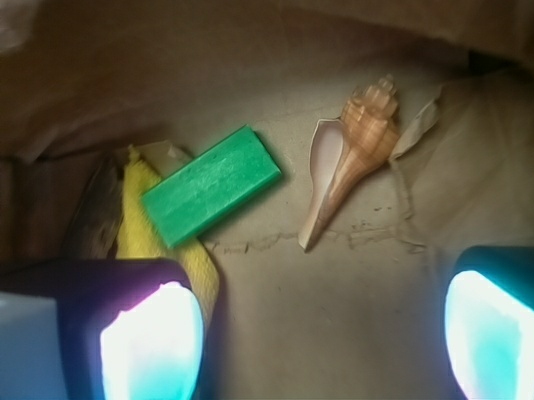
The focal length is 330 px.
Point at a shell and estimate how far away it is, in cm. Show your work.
Location: (352, 145)
Opposite edges: (314, 134), (362, 177)
Apparent size = √((362 - 314)² + (177 - 134)²) = 64 px
Actual size ≈ 2.8 cm
Depth = focal length × actual size / apparent size = 330 × 2.8 / 64 = 14.4 cm
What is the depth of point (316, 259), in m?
0.16
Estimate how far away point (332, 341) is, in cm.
15.2
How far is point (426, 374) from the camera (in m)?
0.14
